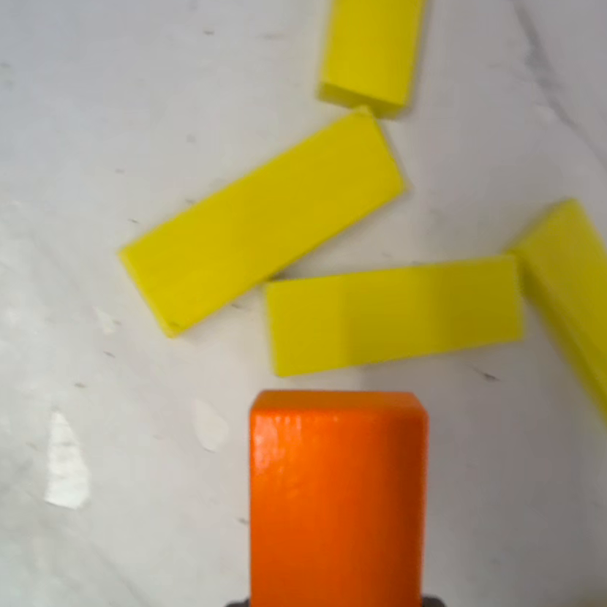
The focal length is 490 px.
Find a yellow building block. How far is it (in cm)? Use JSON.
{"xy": [363, 34], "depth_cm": 15.7}
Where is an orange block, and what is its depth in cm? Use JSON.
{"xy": [334, 445], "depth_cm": 7.8}
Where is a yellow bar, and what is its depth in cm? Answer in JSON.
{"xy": [349, 319], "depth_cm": 16.4}
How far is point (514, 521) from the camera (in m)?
0.197
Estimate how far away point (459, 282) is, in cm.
17.1
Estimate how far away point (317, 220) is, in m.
0.158
